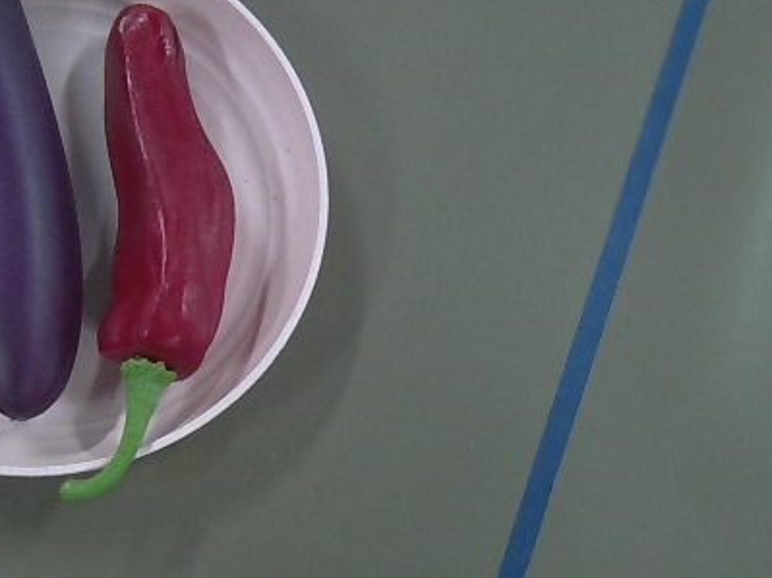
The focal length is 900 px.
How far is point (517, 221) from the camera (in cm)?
35.2
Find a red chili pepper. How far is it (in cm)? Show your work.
Position in the image: (173, 186)
Edges: (138, 448), (180, 40)
Size in pixels = √((180 - 138)² + (448 - 40)²) = 410 px
Actual size ≈ 14.8 cm
Distance = focal length × actual size / size in pixels = 900 × 14.8 / 410 = 32.5 cm
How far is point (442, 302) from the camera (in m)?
0.34
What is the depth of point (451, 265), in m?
0.35
